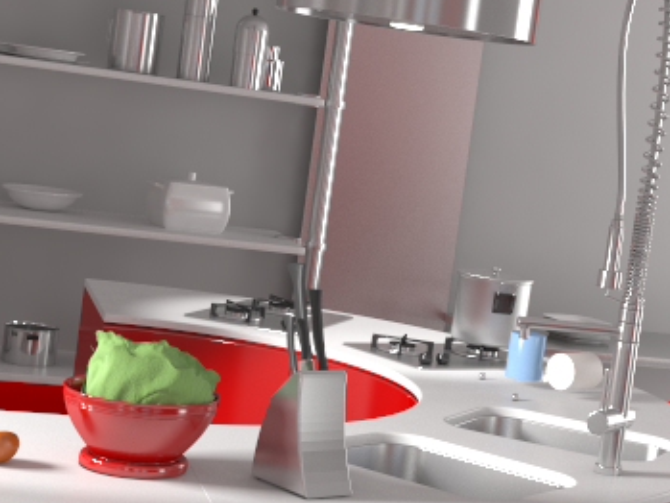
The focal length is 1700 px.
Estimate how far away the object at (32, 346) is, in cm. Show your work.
Opposite edges: (2, 344), (56, 344)
Real span ≈ 18.4 cm
Apparent span = 56 - 2 = 54 px
Distance from the camera = focal length × real span / apparent span = 1700 × 18.4 / 54 = 579.3 cm
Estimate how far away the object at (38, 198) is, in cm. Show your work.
Opposite edges: (4, 187), (81, 195)
Real span ≈ 26.9 cm
Apparent span = √((81 - 4)² + (195 - 187)²) = 77 px
Distance from the camera = focal length × real span / apparent span = 1700 × 26.9 / 77 = 593.9 cm
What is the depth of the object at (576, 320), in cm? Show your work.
Opposite edges: (543, 319), (610, 324)
Real span ≈ 25.0 cm
Apparent span = √((610 - 543)² + (324 - 319)²) = 67 px
Distance from the camera = focal length × real span / apparent span = 1700 × 25.0 / 67 = 634.3 cm
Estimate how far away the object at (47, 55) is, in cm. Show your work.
Opposite edges: (10, 50), (85, 58)
Real span ≈ 24.8 cm
Apparent span = √((85 - 10)² + (58 - 50)²) = 75 px
Distance from the camera = focal length × real span / apparent span = 1700 × 24.8 / 75 = 562.1 cm
